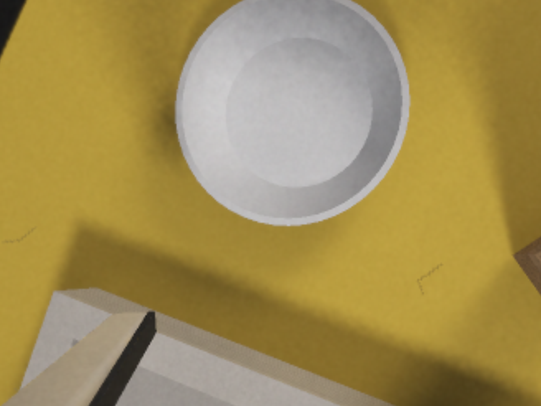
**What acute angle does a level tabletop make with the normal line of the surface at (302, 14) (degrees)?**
45

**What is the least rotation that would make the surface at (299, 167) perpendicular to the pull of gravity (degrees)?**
0

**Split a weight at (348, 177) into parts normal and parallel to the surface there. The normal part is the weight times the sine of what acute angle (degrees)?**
46

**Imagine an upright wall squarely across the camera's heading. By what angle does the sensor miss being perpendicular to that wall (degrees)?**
17

